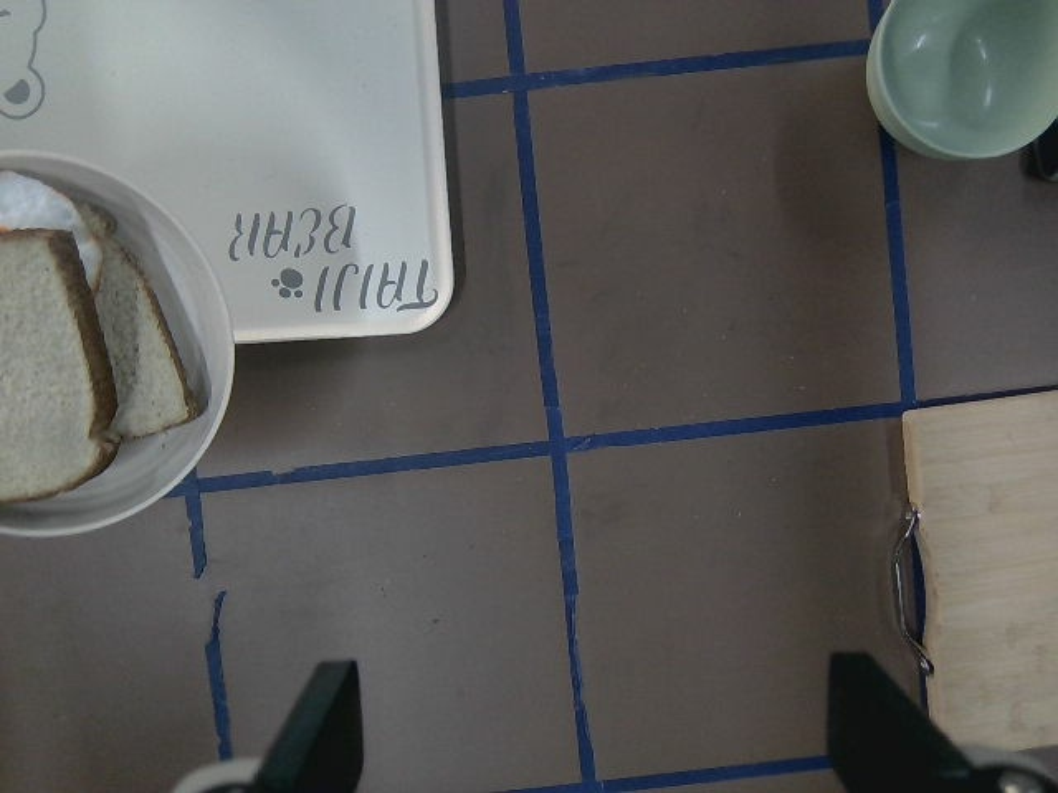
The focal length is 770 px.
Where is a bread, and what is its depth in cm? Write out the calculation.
Pixel: (57, 379)
Edges: (58, 232), (58, 491)
Span in the image = 491 - 232 = 259 px
Physical span ≈ 12.2 cm
Depth = focal length * physical span / span in the image = 770 * 12.2 / 259 = 36.3 cm
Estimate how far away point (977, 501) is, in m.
0.509
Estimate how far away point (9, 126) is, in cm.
49.5
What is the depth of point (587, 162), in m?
0.505
